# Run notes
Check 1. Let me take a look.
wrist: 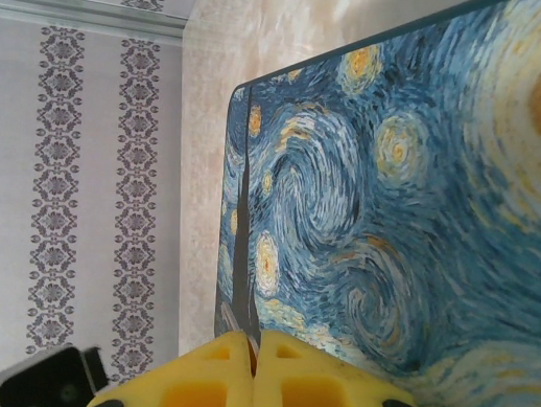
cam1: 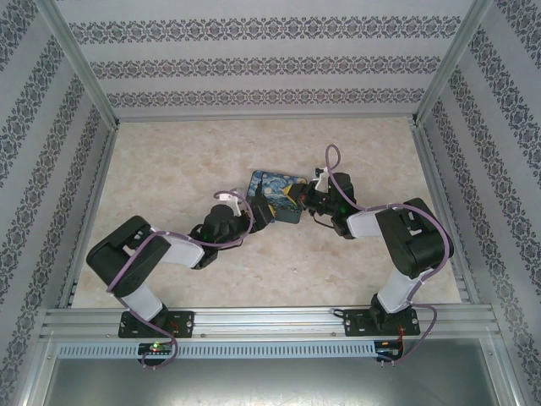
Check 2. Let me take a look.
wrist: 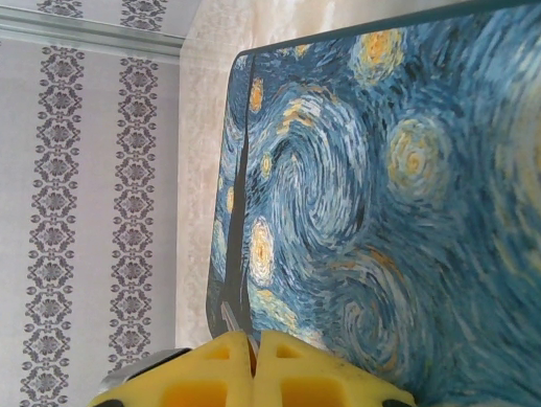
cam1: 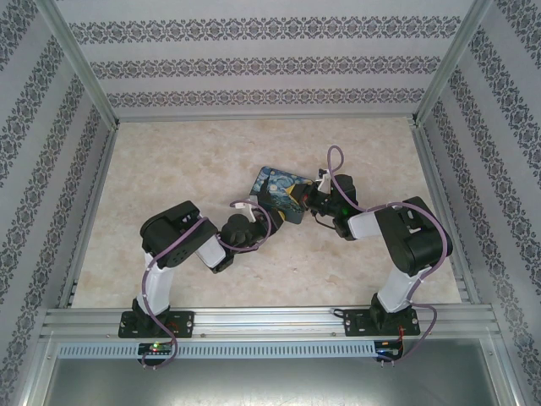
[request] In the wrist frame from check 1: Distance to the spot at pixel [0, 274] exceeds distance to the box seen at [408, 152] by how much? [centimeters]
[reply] 55.7 centimetres.
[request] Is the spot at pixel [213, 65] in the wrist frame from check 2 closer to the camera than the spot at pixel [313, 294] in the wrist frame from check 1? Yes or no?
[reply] No.
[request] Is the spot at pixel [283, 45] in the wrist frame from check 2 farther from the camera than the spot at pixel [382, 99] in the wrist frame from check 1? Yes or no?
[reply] Yes.
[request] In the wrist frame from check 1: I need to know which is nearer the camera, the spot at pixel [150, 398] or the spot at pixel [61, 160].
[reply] The spot at pixel [150, 398].
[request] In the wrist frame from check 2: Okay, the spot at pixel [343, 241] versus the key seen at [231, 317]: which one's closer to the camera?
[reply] The spot at pixel [343, 241].
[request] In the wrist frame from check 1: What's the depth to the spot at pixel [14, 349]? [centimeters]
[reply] 63.9 centimetres.
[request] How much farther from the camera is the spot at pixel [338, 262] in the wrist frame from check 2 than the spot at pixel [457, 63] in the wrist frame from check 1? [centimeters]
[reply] 2.7 centimetres.
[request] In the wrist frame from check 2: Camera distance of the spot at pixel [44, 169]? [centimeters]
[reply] 68.5 centimetres.
